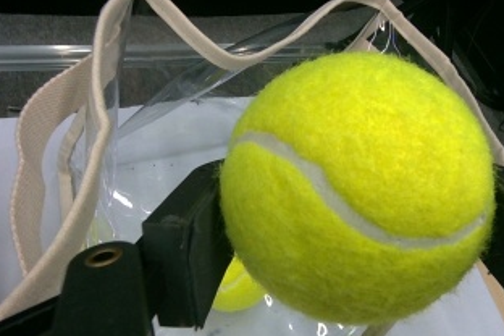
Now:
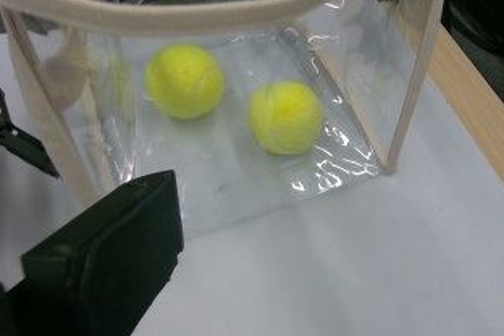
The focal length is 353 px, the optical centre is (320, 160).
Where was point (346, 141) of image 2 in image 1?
hidden
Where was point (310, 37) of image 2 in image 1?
hidden
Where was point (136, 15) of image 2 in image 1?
moved
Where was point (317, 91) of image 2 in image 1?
hidden
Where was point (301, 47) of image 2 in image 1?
hidden
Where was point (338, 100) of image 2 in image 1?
hidden
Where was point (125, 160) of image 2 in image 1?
hidden
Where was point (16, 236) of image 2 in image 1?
out of view
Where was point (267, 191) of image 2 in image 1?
out of view
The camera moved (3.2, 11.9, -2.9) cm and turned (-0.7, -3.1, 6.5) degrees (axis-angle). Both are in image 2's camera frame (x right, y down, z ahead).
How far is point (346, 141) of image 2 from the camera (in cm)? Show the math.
In image 1: hidden, so can't triangulate
Depth ≈ 36.0 cm
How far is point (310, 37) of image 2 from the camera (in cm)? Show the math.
In image 1: hidden, so can't triangulate
Depth ≈ 41.7 cm
